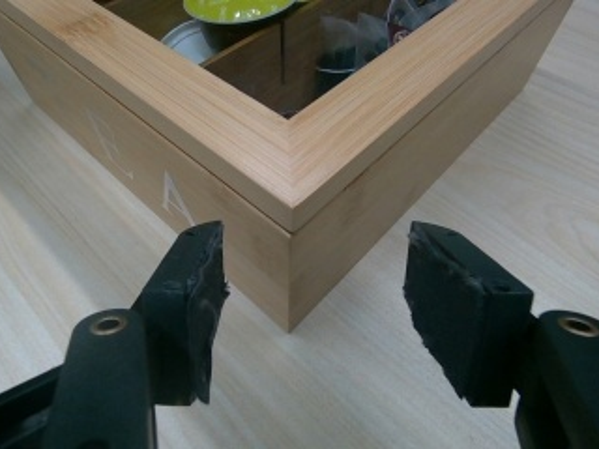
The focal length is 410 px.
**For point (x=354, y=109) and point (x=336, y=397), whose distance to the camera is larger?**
Point (x=336, y=397).

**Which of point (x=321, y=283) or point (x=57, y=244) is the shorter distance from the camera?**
Point (x=321, y=283).

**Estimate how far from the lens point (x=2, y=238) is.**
About 19.5cm.

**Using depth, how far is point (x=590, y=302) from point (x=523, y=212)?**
About 5.2cm.

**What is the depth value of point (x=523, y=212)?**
About 21.5cm.

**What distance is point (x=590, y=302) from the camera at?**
About 18.6cm.

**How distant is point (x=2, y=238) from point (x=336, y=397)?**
About 17.7cm.

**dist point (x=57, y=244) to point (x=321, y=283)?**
About 13.2cm.

